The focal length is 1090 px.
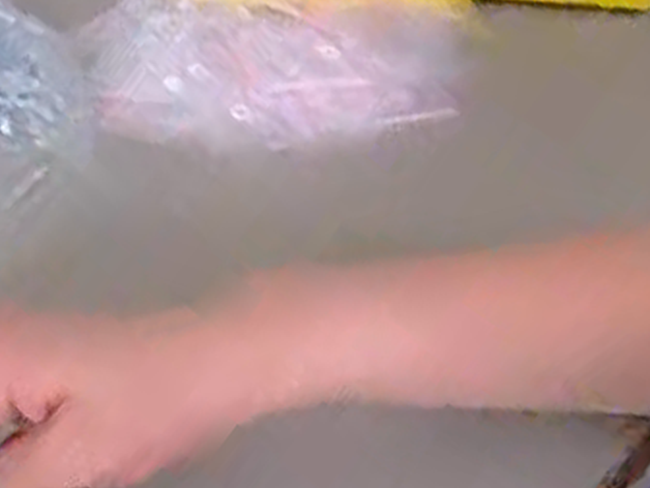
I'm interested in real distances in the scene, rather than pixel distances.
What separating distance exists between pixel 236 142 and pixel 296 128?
0.032m

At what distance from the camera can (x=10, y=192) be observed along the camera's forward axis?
522mm

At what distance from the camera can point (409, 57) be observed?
0.617m

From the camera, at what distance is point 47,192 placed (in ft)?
1.717

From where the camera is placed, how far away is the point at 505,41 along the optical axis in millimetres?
693

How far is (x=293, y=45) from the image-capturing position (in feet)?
1.939

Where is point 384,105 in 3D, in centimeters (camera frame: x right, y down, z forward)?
(3.0, -7.2, 58.1)

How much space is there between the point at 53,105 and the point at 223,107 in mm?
90

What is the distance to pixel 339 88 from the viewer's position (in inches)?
22.69

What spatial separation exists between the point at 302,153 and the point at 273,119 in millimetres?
24

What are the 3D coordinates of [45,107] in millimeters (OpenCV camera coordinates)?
(-147, -72, 568)

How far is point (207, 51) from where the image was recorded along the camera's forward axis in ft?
1.935

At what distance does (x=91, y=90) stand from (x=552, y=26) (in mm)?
293

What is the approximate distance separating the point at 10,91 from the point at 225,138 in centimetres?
12.2

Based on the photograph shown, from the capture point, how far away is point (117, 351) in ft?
1.362

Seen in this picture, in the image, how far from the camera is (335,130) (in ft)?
1.866

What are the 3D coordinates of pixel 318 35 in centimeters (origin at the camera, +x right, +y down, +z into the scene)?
(-0.5, -11.1, 59.5)
